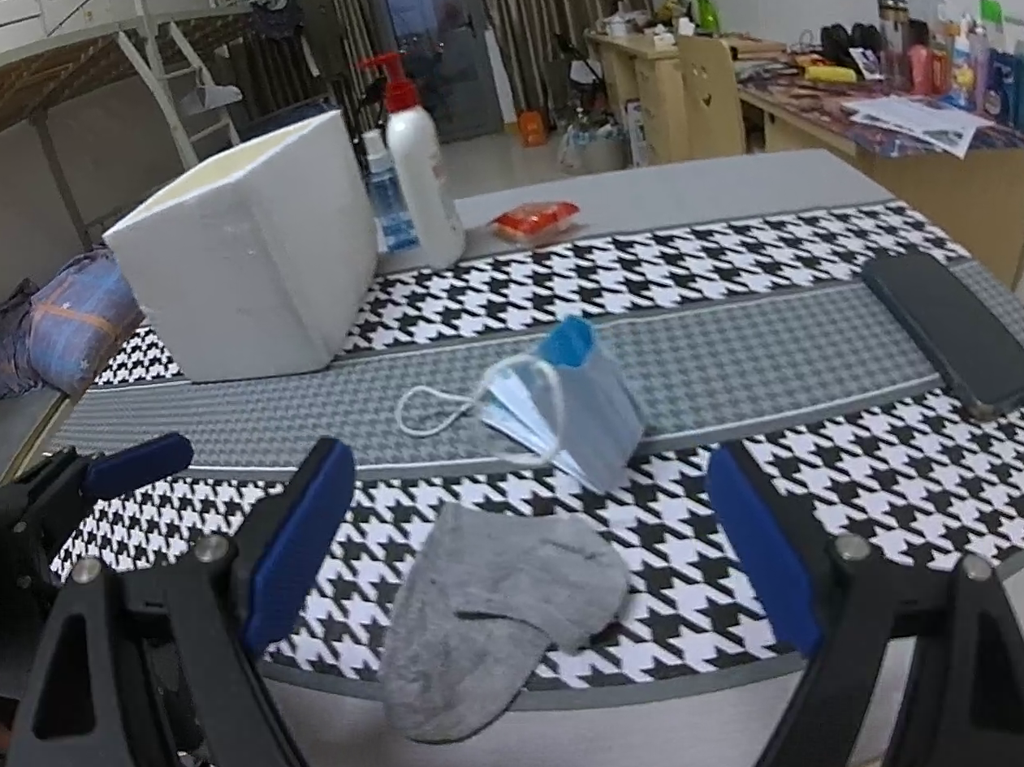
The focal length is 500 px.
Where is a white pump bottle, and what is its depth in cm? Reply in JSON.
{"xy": [418, 172], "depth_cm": 39.8}
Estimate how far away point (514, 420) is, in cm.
26.8
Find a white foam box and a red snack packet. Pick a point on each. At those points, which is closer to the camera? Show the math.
White foam box: at (252, 261), depth ≈ 29.7 cm
Red snack packet: at (537, 222), depth ≈ 43.8 cm
Comparison: 29.7 < 43.8
Answer: white foam box
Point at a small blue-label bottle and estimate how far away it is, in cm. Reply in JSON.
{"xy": [382, 196], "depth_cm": 47.0}
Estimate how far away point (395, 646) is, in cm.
16.4
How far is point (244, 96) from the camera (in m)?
3.319
